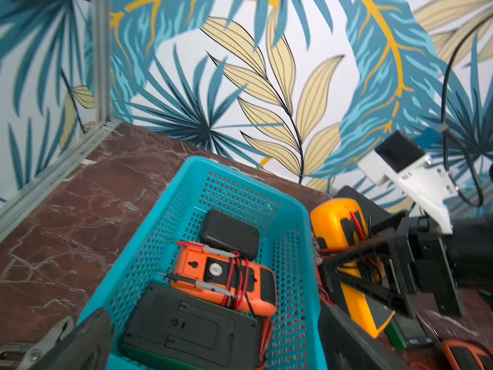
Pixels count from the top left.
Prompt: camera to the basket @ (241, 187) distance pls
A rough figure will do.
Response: I'd estimate 45 centimeters.

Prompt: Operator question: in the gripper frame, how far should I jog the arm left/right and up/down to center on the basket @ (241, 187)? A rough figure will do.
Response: Shift 5 centimeters right and 11 centimeters down.

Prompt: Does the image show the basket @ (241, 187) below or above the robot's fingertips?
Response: The basket @ (241, 187) appears above the robot's fingertips in the image.

